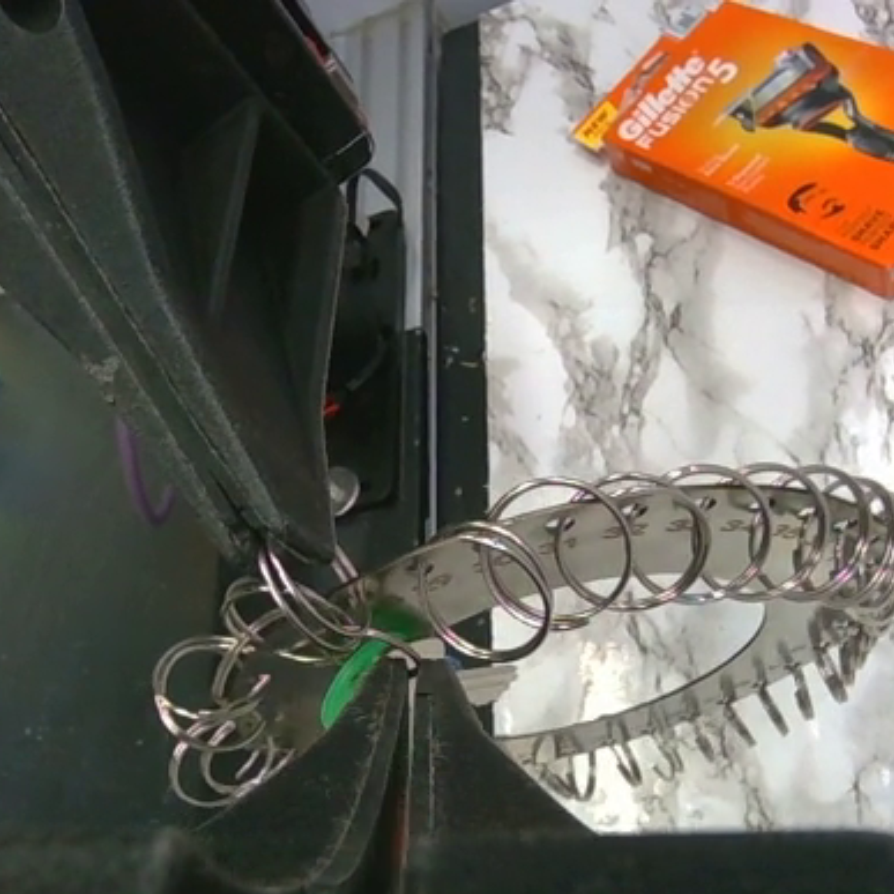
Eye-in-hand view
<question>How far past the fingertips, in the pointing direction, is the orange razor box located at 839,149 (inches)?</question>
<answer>To be level with the orange razor box located at 839,149, the gripper must still advance 13.1 in.</answer>
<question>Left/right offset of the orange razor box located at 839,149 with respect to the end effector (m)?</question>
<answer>With respect to the gripper tips, the lateral displacement of the orange razor box located at 839,149 is 0.188 m to the right.</answer>
